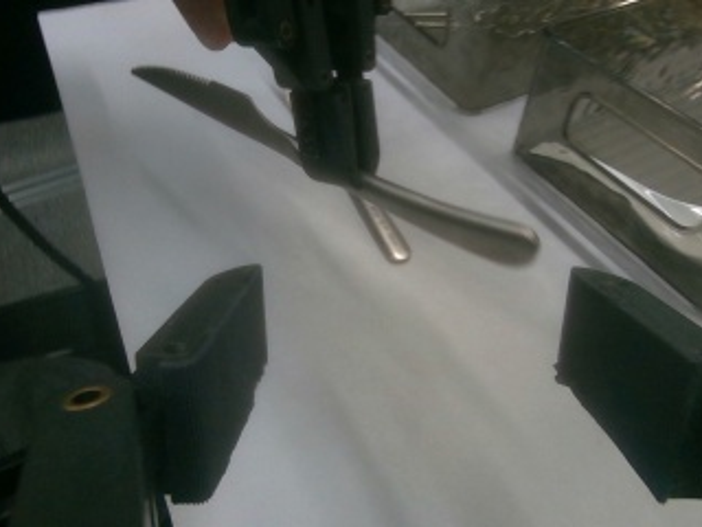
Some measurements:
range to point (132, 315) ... 22.5 centimetres
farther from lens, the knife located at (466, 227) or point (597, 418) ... the knife located at (466, 227)
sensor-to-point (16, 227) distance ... 112.8 centimetres
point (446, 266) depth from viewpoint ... 24.0 centimetres
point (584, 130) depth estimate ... 23.6 centimetres
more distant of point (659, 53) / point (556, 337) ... point (659, 53)
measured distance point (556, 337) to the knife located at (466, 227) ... 7.5 centimetres
